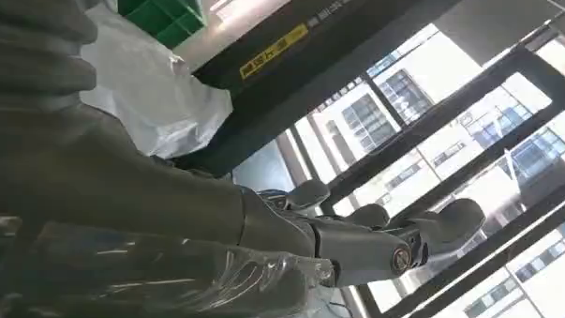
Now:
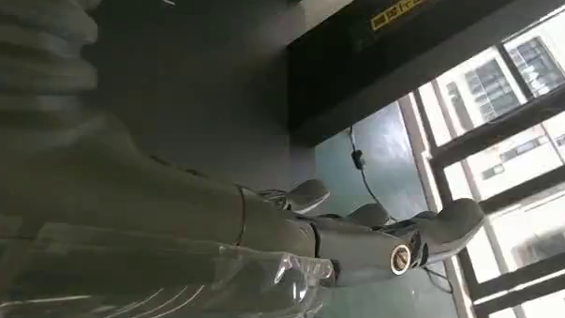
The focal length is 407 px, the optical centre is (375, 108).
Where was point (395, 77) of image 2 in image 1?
[272, 118]
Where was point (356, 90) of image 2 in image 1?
[233, 135]
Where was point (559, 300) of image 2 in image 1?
[460, 313]
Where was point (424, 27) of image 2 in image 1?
[291, 71]
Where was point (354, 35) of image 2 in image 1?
[227, 82]
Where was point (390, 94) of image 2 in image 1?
[266, 134]
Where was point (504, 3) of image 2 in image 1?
[356, 45]
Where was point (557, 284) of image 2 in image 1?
[452, 295]
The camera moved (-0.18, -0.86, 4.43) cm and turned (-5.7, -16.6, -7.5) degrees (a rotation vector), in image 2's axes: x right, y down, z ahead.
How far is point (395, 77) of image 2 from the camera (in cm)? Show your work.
Match in image 1: (272, 118)
Lens distortion: small
Without the rotation = (272, 118) rotated by (5.7, 16.6, 7.5) degrees = (394, 72)
Shift in y = 72 - 77 = -5 px, too small to triangulate
Depth by eye ≈ 38.6 cm
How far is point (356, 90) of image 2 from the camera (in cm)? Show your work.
Match in image 1: (233, 135)
Lens distortion: small
Without the rotation = (233, 135) rotated by (5.7, 16.6, 7.5) degrees = (356, 84)
Shift in y = 84 - 90 = -6 px, too small to triangulate
Depth by eye ≈ 39.7 cm
